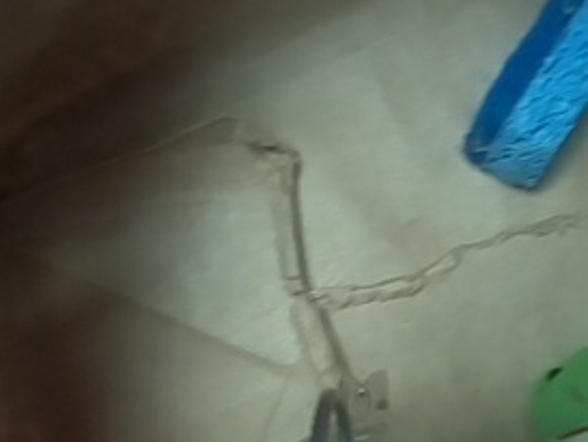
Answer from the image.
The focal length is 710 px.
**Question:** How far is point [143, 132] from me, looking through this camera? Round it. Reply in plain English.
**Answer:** The camera sees point [143, 132] at a depth of 0.20 meters.

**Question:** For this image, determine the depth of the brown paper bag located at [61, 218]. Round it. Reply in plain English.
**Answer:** The distance between the lens and the brown paper bag located at [61, 218] is 0.20 meters.

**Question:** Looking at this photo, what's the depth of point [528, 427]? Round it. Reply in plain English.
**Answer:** From the viewpoint of this photo, point [528, 427] is 0.18 meters away.

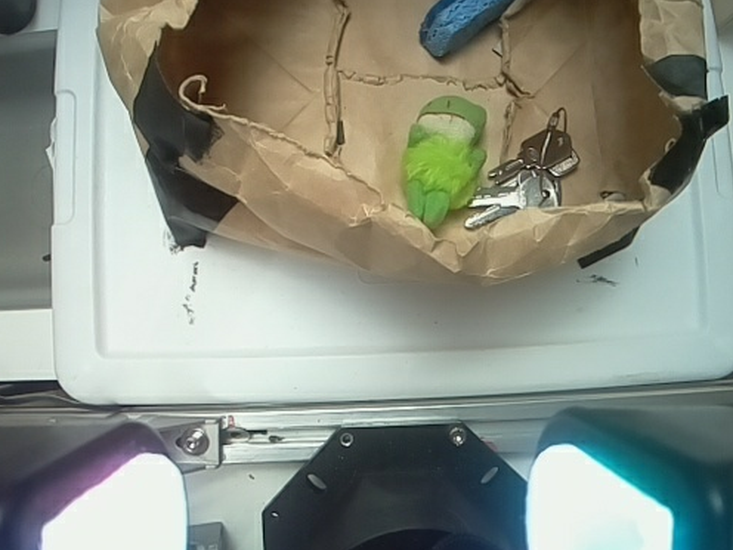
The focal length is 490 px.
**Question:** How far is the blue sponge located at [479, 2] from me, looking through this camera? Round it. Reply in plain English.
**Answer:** The camera sees the blue sponge located at [479, 2] at a depth of 0.27 meters.

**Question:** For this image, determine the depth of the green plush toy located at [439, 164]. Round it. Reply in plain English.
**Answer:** The distance between the lens and the green plush toy located at [439, 164] is 0.26 meters.

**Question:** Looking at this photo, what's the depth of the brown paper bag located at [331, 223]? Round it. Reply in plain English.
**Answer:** From the viewpoint of this photo, the brown paper bag located at [331, 223] is 0.17 meters away.

